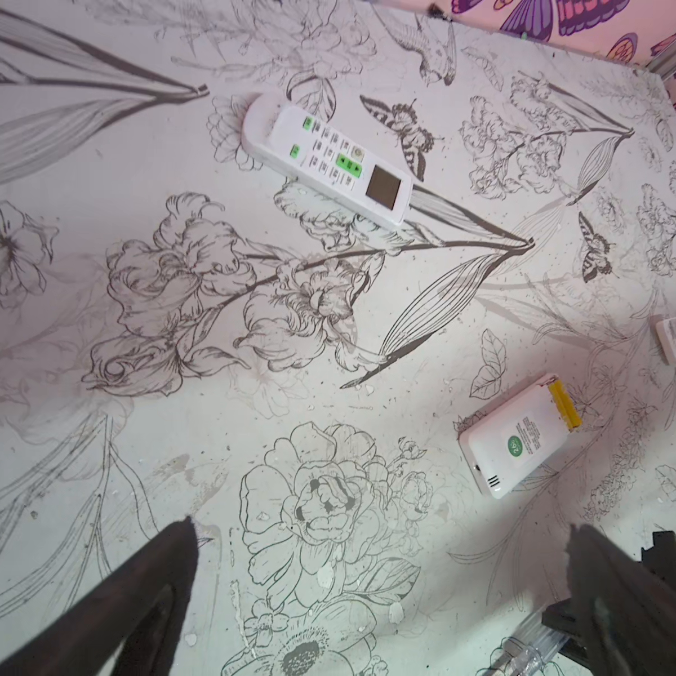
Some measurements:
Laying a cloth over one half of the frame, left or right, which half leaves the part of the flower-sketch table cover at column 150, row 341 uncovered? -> right
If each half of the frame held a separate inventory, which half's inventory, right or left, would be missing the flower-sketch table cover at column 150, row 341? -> right
